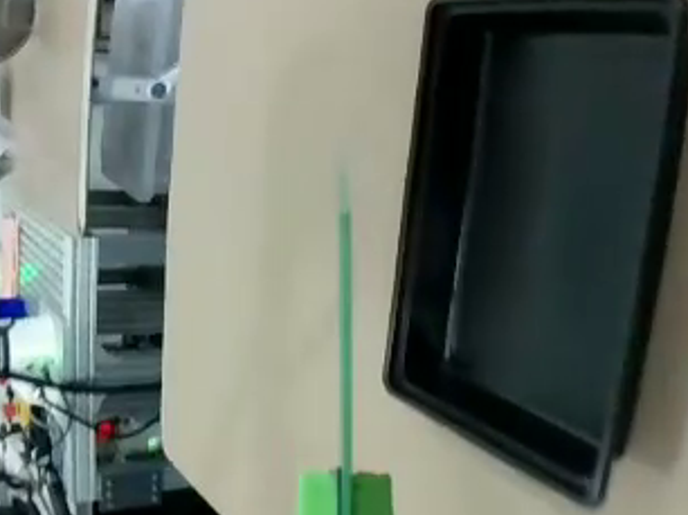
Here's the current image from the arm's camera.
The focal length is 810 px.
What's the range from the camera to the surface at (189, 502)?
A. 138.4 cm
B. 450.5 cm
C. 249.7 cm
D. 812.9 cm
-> C.
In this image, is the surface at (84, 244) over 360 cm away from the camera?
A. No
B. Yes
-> A.
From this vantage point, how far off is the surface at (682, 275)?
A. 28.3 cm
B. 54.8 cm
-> A.
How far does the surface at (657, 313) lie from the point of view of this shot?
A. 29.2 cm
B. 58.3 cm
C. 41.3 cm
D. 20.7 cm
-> A.
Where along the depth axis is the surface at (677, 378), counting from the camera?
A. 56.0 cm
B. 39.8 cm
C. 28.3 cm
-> C.
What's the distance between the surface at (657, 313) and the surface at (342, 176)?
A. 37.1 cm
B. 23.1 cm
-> B.
